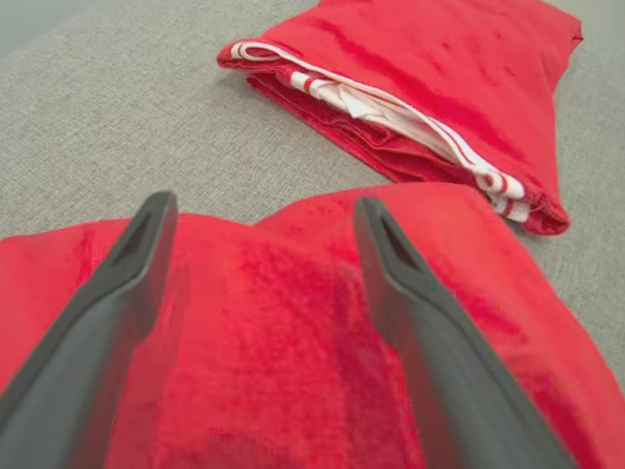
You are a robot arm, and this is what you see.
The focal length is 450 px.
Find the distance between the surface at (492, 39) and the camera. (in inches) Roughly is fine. 10 inches from the camera.
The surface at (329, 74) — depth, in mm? 214 millimeters, roughly.
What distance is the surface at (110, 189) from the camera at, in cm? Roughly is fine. Maybe 20 centimeters.
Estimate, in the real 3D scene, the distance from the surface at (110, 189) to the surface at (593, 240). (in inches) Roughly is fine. approx 10 inches
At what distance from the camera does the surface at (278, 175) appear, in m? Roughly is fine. Its depth is about 0.22 meters.
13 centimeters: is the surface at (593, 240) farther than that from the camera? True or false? True
